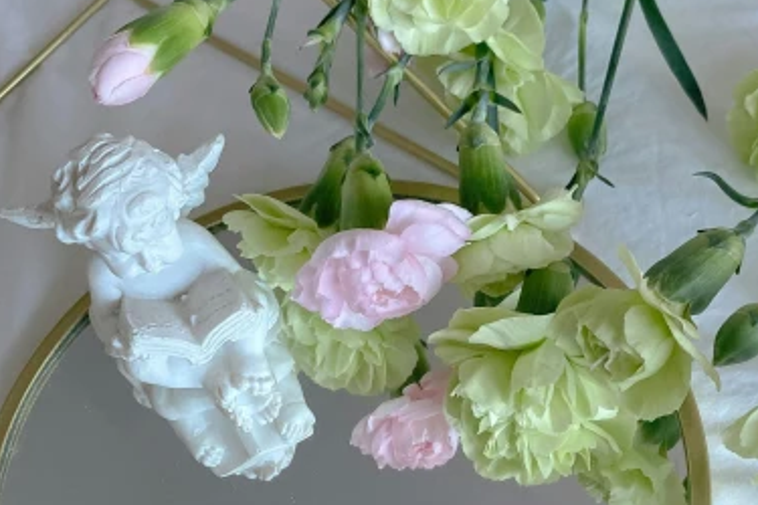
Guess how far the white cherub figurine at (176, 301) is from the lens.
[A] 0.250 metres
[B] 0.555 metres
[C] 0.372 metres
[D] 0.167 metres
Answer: B
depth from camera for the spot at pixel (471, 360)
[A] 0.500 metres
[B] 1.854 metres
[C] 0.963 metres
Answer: A
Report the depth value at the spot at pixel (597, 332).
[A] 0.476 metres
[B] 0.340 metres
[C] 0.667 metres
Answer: A
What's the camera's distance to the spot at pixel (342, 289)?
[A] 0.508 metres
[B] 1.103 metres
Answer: A
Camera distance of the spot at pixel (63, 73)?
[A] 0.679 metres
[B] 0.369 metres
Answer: A
